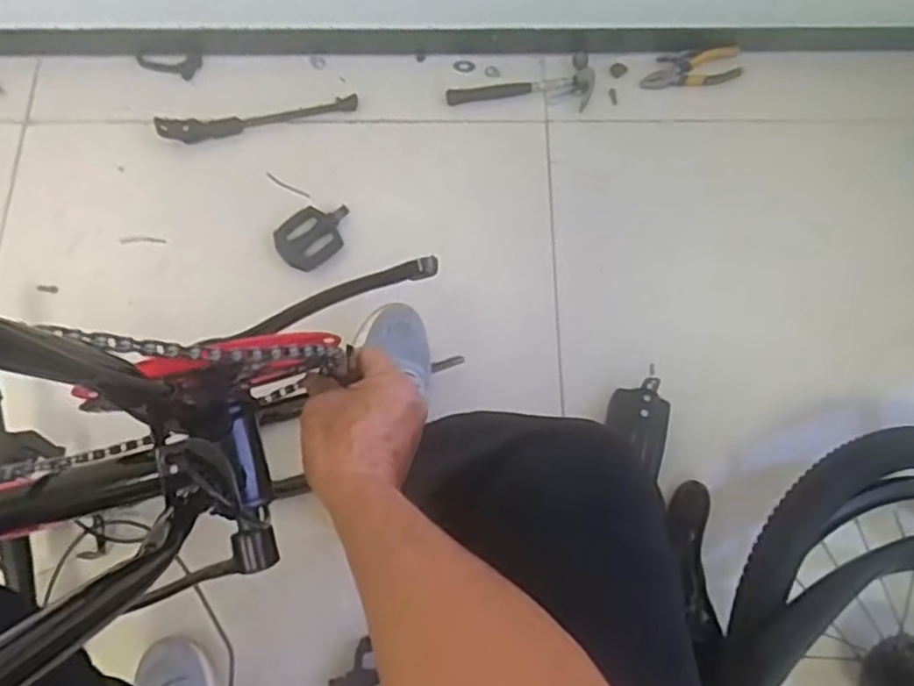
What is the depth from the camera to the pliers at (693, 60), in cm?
106.9
